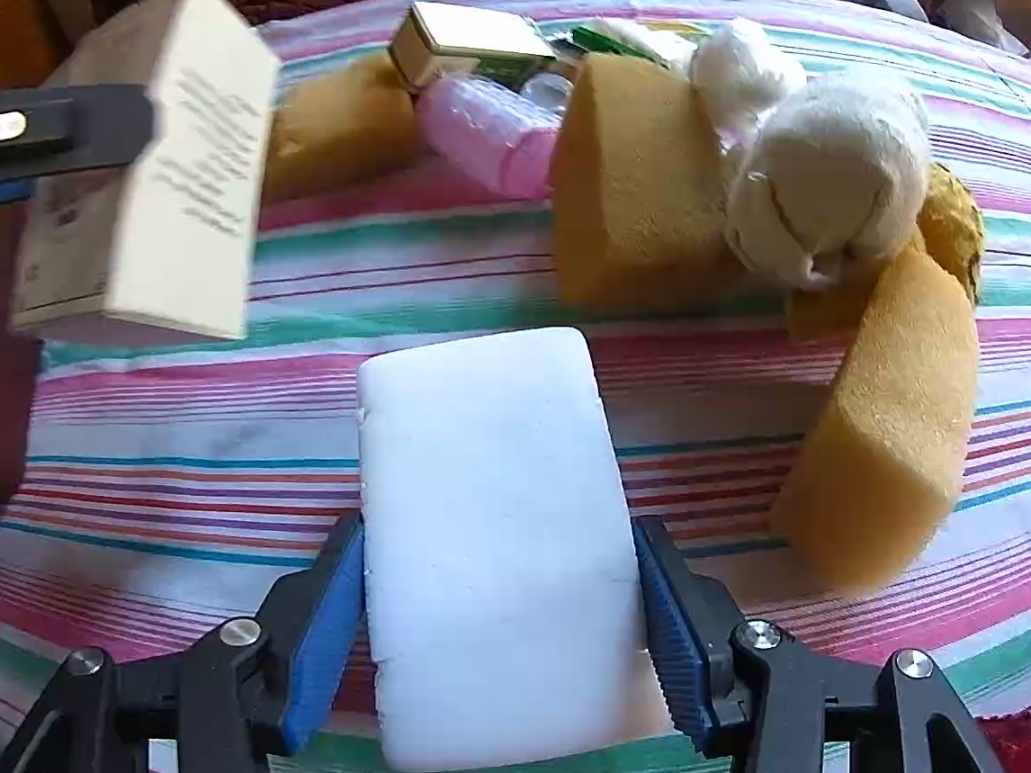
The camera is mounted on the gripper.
Measured in 3D, the distance from the white foam block near (502, 583) to the pink bottle near (492, 132) is 158 millimetres.
The white foam block near (502, 583) measures 55 millimetres across.
The camera depth at the pink bottle near (492, 132) is 192 millimetres.
